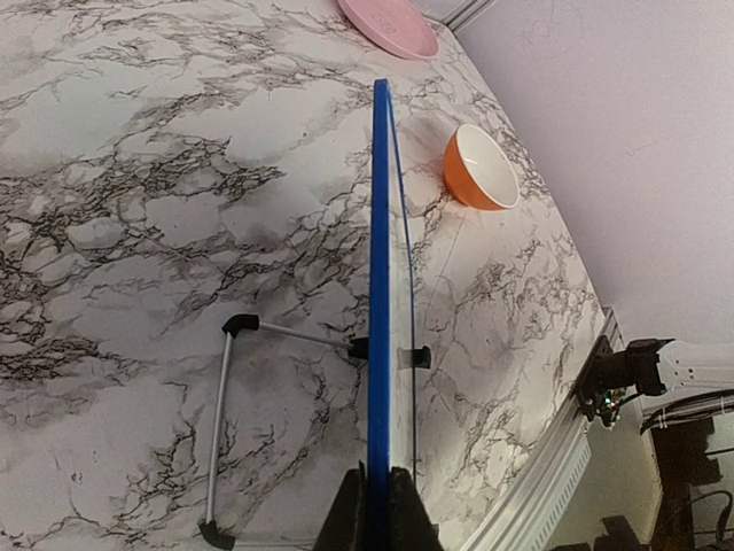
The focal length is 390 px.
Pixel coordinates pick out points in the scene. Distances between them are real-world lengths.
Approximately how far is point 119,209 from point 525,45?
31.86 inches

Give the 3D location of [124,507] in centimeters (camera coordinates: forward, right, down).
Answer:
(16.9, -14.7, 13.2)

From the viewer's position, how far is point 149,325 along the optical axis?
217 mm

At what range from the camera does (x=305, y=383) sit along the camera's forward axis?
0.891 ft

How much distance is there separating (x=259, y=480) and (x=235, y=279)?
0.14m

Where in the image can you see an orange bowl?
[482,169]

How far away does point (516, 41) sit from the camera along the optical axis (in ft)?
2.24

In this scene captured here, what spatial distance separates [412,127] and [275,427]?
15.06 inches

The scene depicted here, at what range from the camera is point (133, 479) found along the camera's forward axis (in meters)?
0.18

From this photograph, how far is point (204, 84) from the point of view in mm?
295

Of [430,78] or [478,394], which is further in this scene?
[430,78]

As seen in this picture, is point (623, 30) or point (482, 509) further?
point (623, 30)

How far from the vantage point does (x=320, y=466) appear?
255 millimetres

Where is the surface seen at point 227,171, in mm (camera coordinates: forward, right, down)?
(286, -117, -89)

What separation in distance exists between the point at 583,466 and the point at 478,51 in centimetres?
84.7

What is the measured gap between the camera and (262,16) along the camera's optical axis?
368 millimetres

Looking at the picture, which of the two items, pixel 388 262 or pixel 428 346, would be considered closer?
pixel 388 262

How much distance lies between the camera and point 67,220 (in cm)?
19.8
